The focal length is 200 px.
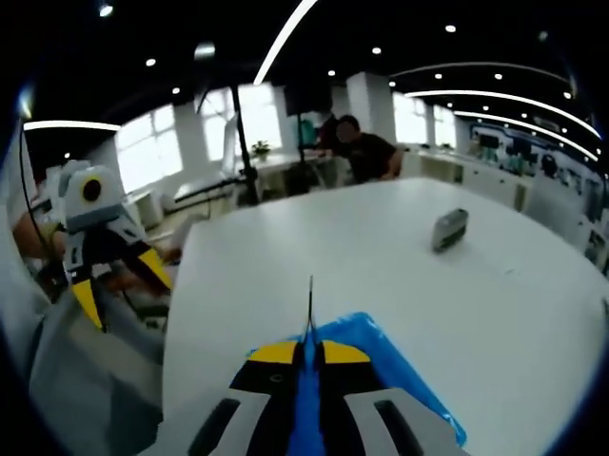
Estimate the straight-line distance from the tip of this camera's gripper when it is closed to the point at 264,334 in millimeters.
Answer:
136

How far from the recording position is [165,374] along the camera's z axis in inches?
6.55

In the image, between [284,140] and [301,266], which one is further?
[284,140]

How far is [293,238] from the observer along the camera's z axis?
45.6 cm

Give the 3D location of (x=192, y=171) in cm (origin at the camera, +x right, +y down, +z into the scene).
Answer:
(-219.2, -136.8, 323.3)

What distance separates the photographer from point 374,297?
0.896 ft

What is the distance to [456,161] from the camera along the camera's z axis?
2048 millimetres

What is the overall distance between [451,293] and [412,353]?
13.4 cm

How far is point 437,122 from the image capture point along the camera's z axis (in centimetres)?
411.0

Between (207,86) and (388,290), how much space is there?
2.628 feet

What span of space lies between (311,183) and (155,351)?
2297 millimetres

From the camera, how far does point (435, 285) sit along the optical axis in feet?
0.890

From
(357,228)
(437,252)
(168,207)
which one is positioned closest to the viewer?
(437,252)

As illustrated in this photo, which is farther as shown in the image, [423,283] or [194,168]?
[194,168]

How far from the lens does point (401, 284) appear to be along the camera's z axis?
288mm

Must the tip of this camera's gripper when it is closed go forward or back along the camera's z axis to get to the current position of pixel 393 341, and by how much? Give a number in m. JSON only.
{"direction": "forward", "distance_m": 0.079}

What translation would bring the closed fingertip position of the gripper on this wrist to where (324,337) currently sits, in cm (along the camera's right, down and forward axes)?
(1.2, 3.0, 5.3)

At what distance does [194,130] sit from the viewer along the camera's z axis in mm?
2918

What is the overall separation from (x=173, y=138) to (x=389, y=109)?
4.149m

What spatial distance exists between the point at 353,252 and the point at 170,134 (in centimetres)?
413.8

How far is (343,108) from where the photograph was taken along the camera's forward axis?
11.957ft

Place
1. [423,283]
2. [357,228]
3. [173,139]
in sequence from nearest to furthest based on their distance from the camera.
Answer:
[423,283], [357,228], [173,139]

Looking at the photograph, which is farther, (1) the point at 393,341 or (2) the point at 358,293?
(2) the point at 358,293

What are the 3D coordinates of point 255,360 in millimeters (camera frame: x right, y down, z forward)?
(-22, 51, 74)

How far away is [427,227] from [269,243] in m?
0.389

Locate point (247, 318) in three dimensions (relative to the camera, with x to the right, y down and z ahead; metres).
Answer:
(-0.083, 0.106, 0.260)

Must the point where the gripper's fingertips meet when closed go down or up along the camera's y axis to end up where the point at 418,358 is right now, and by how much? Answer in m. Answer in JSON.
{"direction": "down", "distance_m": 0.070}
